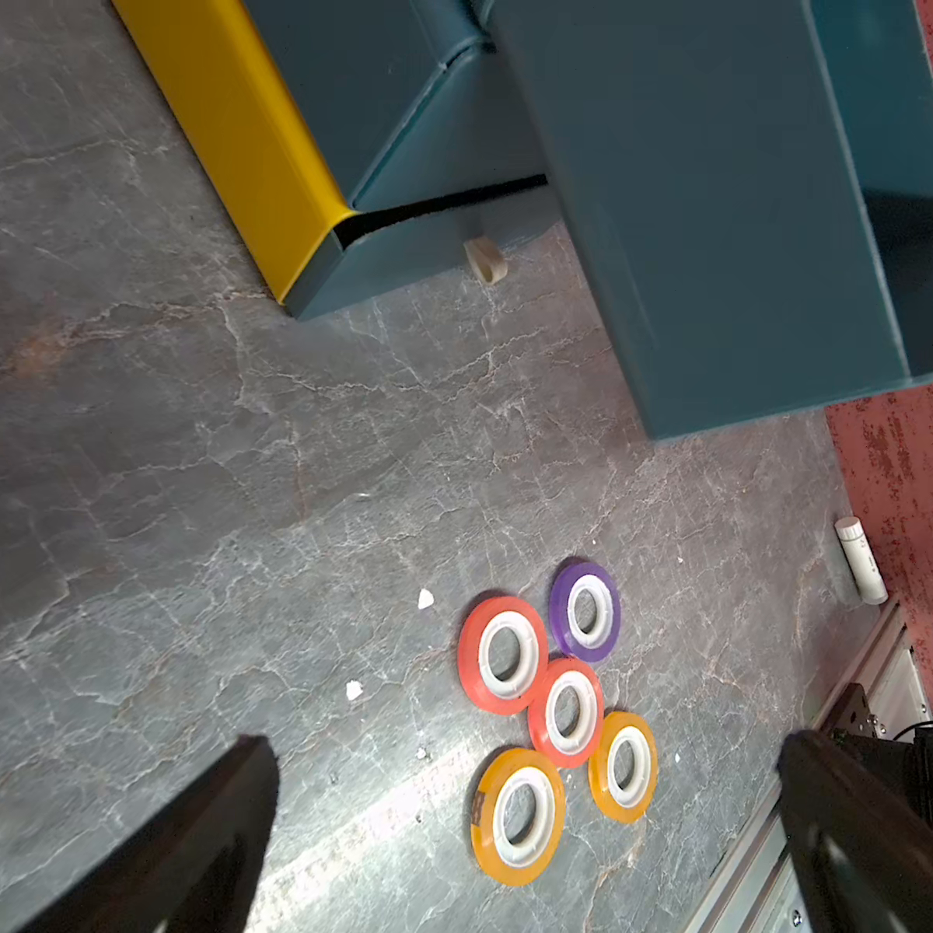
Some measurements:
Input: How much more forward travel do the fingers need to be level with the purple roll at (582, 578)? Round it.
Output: 19 cm.
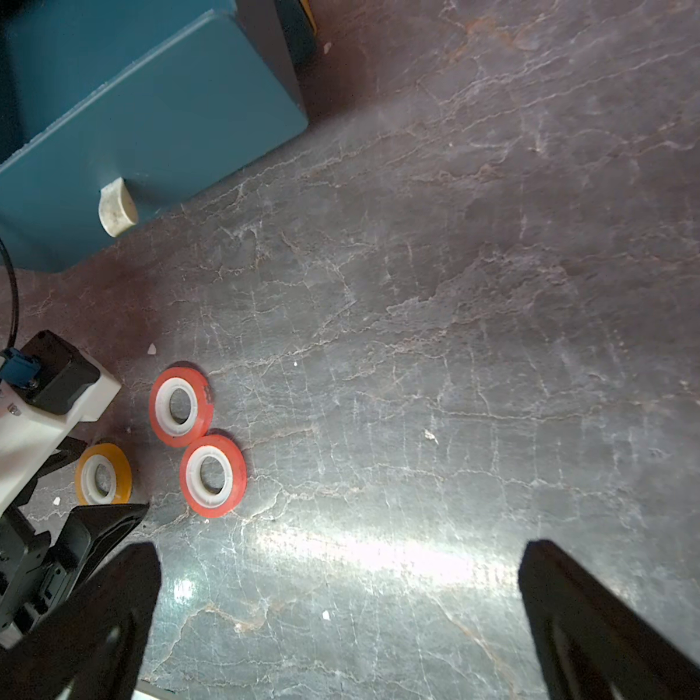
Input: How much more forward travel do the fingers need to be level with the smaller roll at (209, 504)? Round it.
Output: 14 cm.
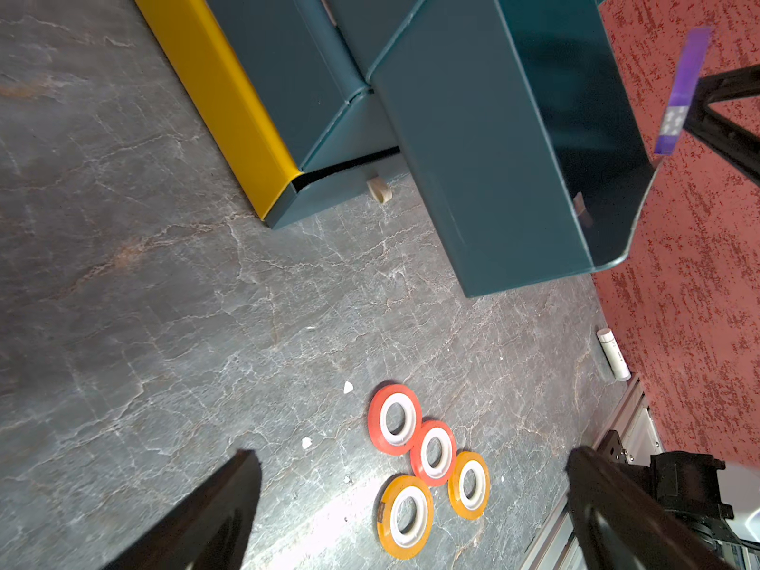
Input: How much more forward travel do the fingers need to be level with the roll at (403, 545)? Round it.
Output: 8 cm.
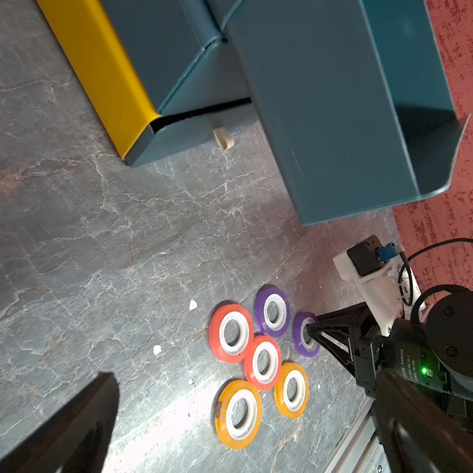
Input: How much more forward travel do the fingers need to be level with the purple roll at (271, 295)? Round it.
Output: 20 cm.
